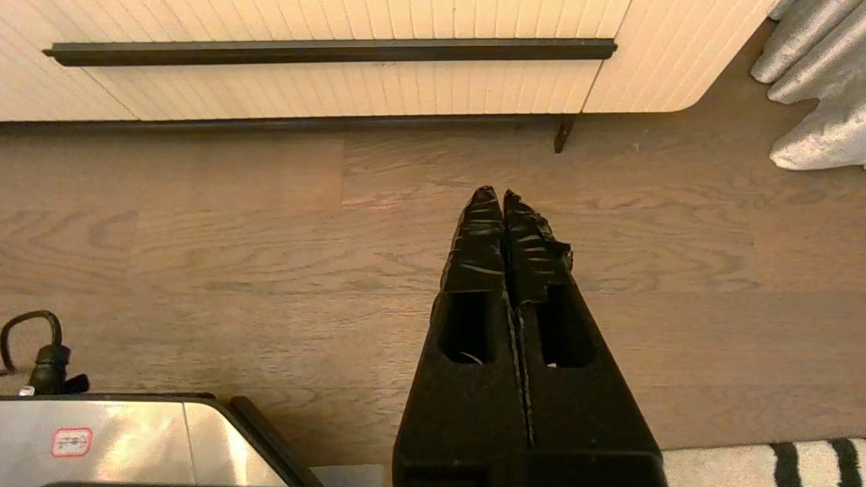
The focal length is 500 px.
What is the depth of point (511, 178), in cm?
76.7
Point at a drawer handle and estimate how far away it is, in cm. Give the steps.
Pixel: (327, 51)
Opposite edges: (46, 55), (616, 48)
Apparent size = √((616 − 46)² + (55 − 48)²) = 570 px
Physical size ≈ 59.5 cm
Distance from the camera = focal length × physical size / apparent size = 500 × 59.5 / 570 = 52.2 cm
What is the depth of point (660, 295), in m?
0.696
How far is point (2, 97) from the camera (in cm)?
60.3
